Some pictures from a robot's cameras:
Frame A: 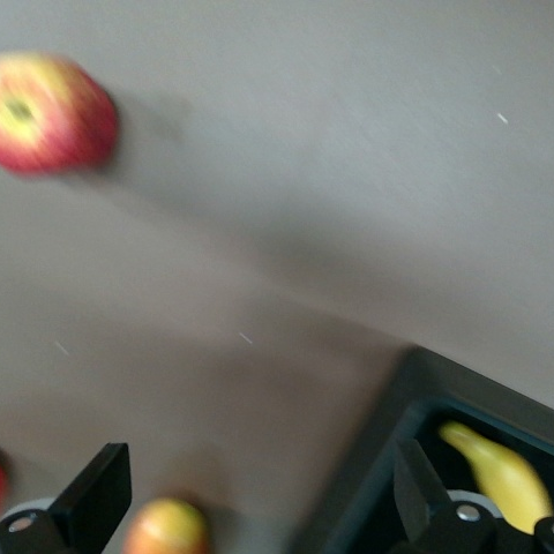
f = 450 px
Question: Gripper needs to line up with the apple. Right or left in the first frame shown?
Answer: left

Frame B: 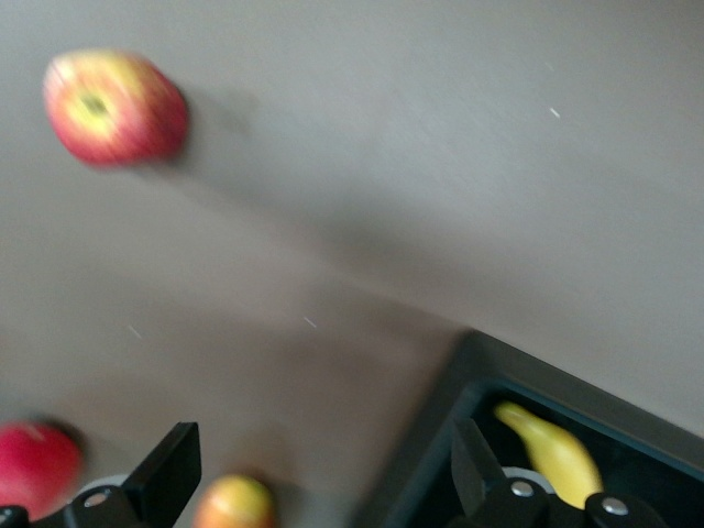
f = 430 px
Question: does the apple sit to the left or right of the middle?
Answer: left

